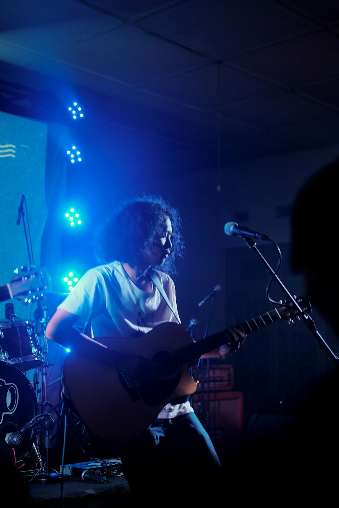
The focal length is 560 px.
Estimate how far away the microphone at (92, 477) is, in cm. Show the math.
Opposite edges: (80, 474), (106, 479)
Actual size across the view: about 20.0 cm
Size in pixels = sqrt((106 - 80)^2 + (479 - 474)^2) = 26 px
Distance from the camera = focal length * actual size / size in pixels = 560 * 20.0 / 26 = 430.8 cm
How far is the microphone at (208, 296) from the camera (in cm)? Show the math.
Opposite edges: (220, 285), (199, 307)
Actual size across the view: about 28.8 cm
Size in pixels = sqrt((220 - 199)^2 + (307 - 285)^2) = 30 px
Distance from the camera = focal length * actual size / size in pixels = 560 * 28.8 / 30 = 537.6 cm
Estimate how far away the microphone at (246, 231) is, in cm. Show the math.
Opposite edges: (224, 230), (269, 237)
Actual size across the view: about 21.7 cm
Size in pixels = sqrt((269 - 224)^2 + (237 - 230)^2) = 46 px
Distance from the camera = focal length * actual size / size in pixels = 560 * 21.7 / 46 = 264.2 cm
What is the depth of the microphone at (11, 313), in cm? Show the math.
Opposite edges: (7, 302), (11, 321)
Actual size across the view: about 15.5 cm
Size in pixels = sqrt((11 - 7)^2 + (321 - 302)^2) = 19 px
Distance from the camera = focal length * actual size / size in pixels = 560 * 15.5 / 19 = 456.8 cm
